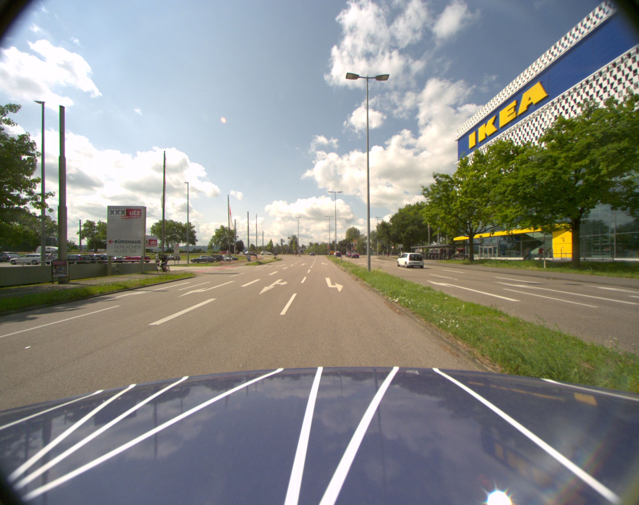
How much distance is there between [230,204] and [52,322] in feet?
110

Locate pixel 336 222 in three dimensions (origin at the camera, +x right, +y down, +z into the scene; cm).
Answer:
(290, -591, 4044)

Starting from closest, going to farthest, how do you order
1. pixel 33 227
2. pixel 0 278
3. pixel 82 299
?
1. pixel 82 299
2. pixel 33 227
3. pixel 0 278

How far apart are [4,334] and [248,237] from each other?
4001 cm

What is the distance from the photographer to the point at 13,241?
10.3 m

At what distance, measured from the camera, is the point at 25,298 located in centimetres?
898

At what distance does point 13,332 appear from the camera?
18.3 feet

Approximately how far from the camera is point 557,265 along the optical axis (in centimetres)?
2086

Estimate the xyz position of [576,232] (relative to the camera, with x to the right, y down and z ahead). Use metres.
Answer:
(19.89, -1.73, 17.45)

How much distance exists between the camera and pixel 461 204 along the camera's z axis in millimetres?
25650

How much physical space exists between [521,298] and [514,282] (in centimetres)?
587

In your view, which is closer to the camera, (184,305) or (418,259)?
(184,305)

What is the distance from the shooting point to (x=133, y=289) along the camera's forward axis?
11.6 meters

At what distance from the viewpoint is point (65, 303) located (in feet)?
27.9

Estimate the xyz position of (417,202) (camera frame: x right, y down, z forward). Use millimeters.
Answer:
(30065, -16427, 70076)

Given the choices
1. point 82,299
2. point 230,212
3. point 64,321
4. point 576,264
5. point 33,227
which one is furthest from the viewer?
point 230,212

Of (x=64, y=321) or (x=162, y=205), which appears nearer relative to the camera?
(x=64, y=321)

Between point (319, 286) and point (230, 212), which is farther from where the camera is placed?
point (230, 212)

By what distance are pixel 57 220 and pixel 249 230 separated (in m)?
32.6

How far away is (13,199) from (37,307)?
5.85 m

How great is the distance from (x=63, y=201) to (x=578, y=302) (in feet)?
76.9

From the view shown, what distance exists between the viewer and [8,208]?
10.3 metres

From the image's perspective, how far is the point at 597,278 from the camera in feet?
43.9
